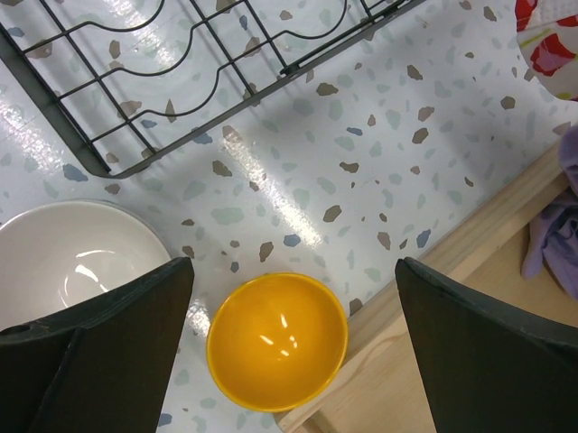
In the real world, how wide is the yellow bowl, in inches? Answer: ~4.4 inches.
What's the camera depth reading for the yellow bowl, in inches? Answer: ~12.1 inches.
